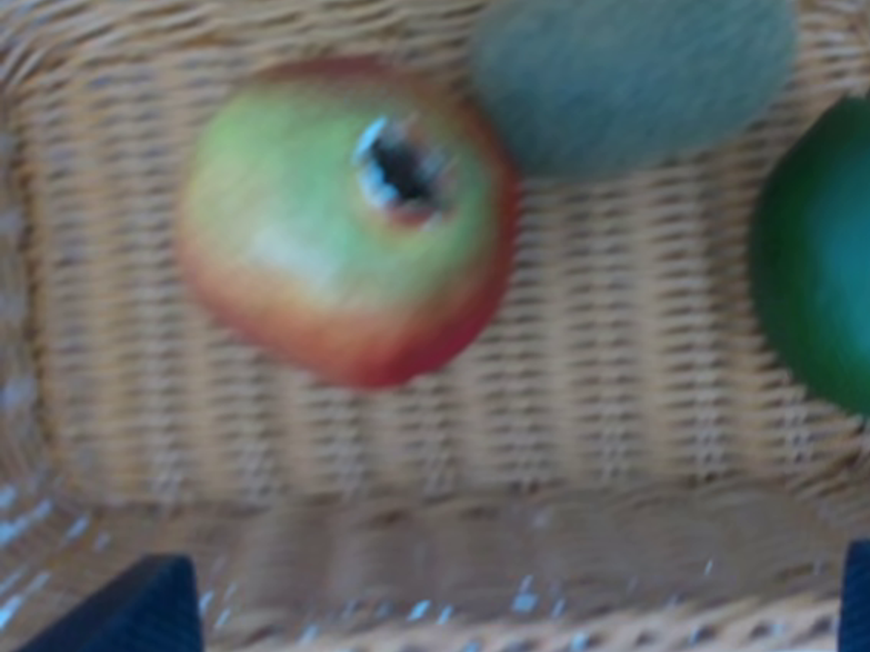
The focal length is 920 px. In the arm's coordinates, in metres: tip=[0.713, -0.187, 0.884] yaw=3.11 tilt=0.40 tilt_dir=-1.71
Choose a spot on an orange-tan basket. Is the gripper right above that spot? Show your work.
Orange-tan basket: pixel (616, 485)
Where the gripper would land: (482, 474)
Gap right in the picture ≈ 0.038 m
Gap up in the picture ≈ -0.004 m
Picture right, in the arm's axes = (cos(yaw), sin(yaw)) = (cos(3.11), sin(3.11)) = (-1.000, 0.032)
Picture up, in the arm's axes = (-sin(yaw), cos(yaw)) = (-0.032, -1.000)
Move = gap right × picture right + gap up × picture up = 0.038 × (-1.000, 0.032) + (-0.004) × (-0.032, -1.000) = (-0.038, 0.005) m
New position = tip + move = (0.713, -0.187) + (-0.038, 0.005) = (0.675, -0.182) m
Distance to move = √((-0.038)² + 0.005²) = 0.038 m
Lined up (within 0.02 m)? 0.038 ≥ 0.02, so no
